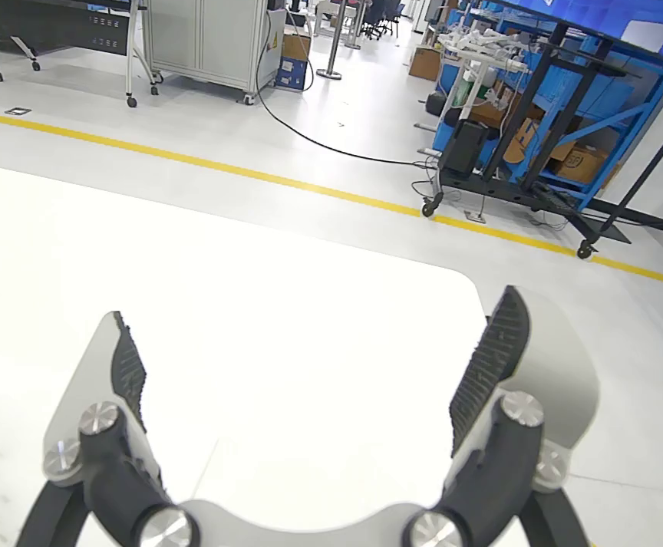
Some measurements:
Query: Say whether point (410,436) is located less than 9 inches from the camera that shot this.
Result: no
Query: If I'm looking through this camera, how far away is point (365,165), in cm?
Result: 256.6 centimeters
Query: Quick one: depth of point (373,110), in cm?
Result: 358.9 centimeters
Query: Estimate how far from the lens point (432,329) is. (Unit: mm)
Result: 428 millimeters
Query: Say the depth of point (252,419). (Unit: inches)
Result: 11.6 inches
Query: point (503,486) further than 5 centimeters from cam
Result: yes
